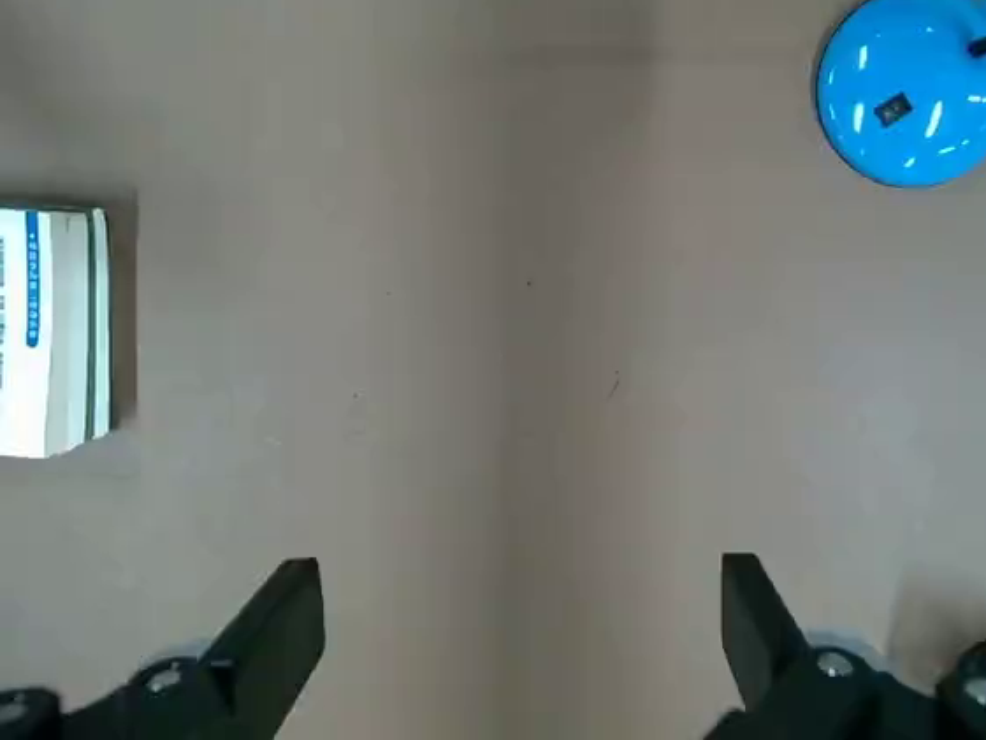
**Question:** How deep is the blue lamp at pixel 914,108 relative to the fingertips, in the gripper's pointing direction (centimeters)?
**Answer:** 33.0cm

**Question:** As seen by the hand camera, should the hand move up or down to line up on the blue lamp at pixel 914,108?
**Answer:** up

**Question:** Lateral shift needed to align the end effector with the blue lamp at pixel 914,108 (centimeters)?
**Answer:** right: 24.7cm

